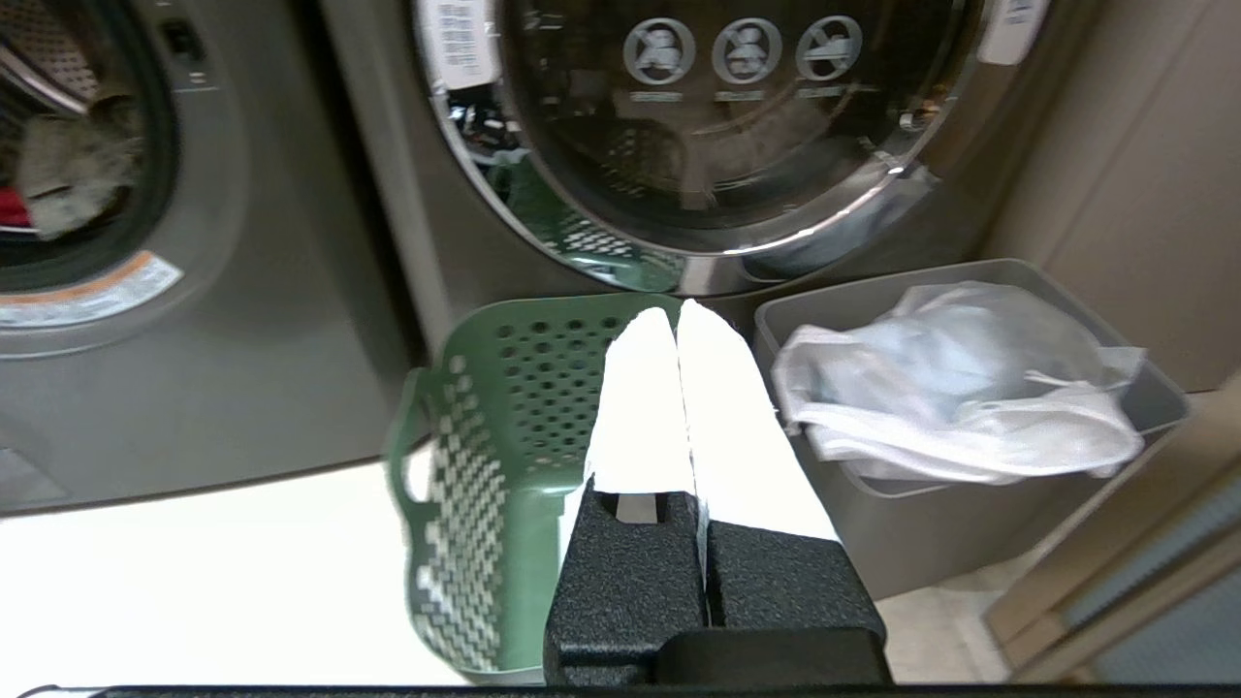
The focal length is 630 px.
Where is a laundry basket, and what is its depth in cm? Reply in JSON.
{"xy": [506, 398], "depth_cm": 74.1}
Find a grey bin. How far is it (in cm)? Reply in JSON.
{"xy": [924, 531], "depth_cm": 61.2}
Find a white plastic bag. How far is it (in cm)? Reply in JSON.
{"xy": [963, 394], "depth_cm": 58.7}
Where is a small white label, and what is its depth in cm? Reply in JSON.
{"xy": [113, 294], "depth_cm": 64.8}
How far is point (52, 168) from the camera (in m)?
0.667
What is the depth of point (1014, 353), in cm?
60.5
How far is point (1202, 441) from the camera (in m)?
0.472
